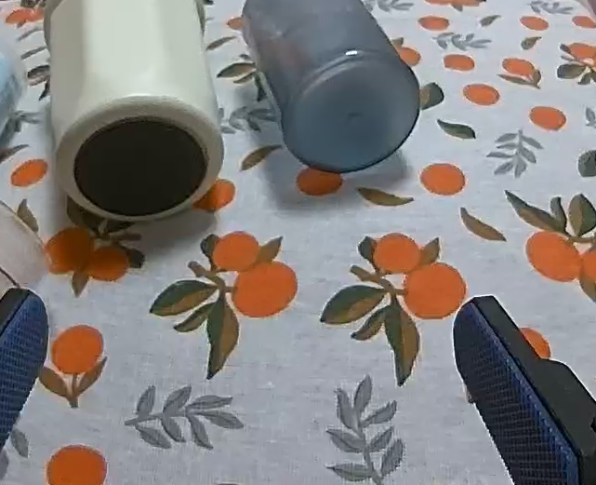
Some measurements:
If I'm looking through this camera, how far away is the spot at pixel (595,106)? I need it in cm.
28.2 centimeters
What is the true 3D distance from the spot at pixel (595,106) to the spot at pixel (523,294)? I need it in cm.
14.3 centimeters
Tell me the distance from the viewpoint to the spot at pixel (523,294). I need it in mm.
207 millimeters
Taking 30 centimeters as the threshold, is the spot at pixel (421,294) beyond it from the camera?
no
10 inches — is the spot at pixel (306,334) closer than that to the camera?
yes
